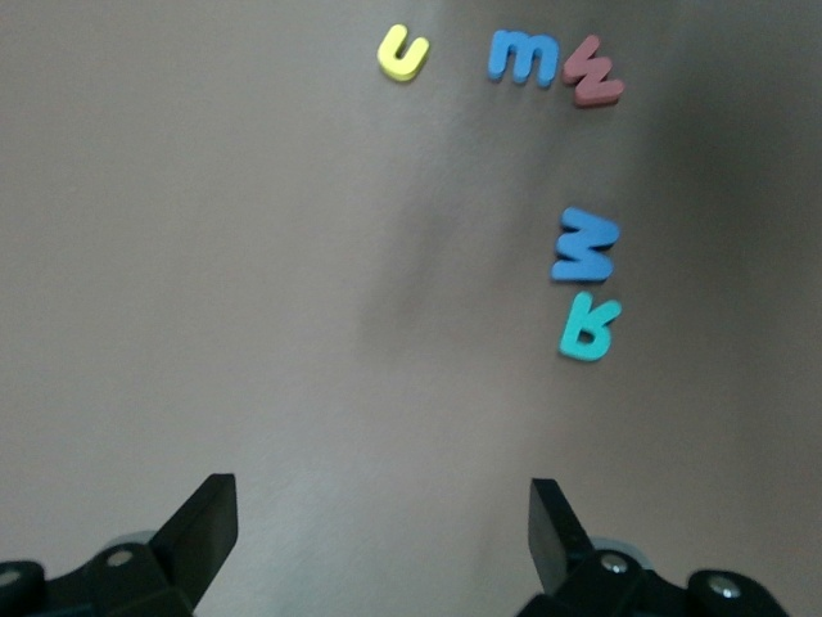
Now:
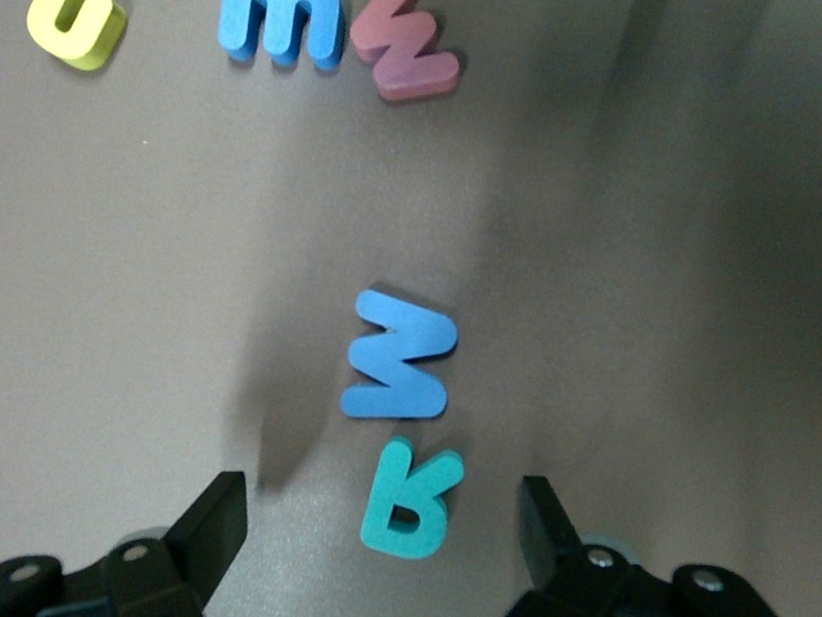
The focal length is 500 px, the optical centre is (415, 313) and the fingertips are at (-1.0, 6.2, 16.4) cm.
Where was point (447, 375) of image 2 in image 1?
[612, 257]
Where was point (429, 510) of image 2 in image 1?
[600, 332]
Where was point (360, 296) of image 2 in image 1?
[565, 210]
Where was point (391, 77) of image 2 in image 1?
[585, 92]
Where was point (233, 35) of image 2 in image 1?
[496, 65]
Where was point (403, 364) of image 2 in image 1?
[588, 250]
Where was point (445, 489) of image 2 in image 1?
[609, 320]
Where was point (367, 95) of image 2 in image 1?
[566, 103]
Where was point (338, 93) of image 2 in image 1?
[549, 100]
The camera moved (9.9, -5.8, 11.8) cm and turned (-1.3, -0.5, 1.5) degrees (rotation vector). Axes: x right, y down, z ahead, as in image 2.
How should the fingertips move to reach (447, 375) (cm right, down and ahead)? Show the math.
In image 1: (612, 257)
Lens distortion: small
Without the rotation = (612, 257) rotated by (1.3, 0.5, -1.5) degrees = (616, 240)
Disparity in x = 616 - 447 = 169 px
Pixels from centre = 616 - 415 = 201 px
Depth = (focal length * move right - pixels from centre * move ahead) / disparity = (500 * 9.9 - 201 * 11.8) / 169 = (4950 - 2371.8) / 169 = 2578.2 / 169 = 15.3 cm
Right of the camera = (x - centre x) * depth / focal length = (447 - 415) * 15.3 / 500 = 1.0 cm
Down from the camera = (y - centre y) * depth / focal length = (375 - 313) * 15.3 / 500 = 1.9 cm
From the fingertips = (right, down, depth) - fingertips = (1.0, 1.9, 15.3) - (-1.0, 6.2, 16.4) = (2.0, -4.3, -1.1) cm
Would closing now pinch that exact spot? no
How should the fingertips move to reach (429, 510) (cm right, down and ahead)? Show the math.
In image 1: (600, 332)
Lens distortion: small
Without the rotation = (600, 332) rotated by (1.3, 0.5, -1.5) degrees = (605, 316)
Disparity in y = 316 - 510 = -194 px
Pixels from centre = 316 - 313 = 3 px
Depth = (focal length * move down - pixels from centre * move ahead) / disparity = (500 * (-5.8) - 3 * 11.8) / (-194) = (-2900 - 35.4) / (-194) = -2935.4 / (-194) = 15.1 cm
Right of the camera = (x - centre x) * depth / focal length = (429 - 415) * 15.1 / 500 = 0.4 cm
Down from the camera = (y - centre y) * depth / focal length = (510 - 313) * 15.1 / 500 = 5.9 cm
From the fingertips = (right, down, depth) - fingertips = (0.4, 5.9, 15.1) - (-1.0, 6.2, 16.4) = (1.4, -0.3, -1.3) cm
Would closing now pinch that exact spot? yes
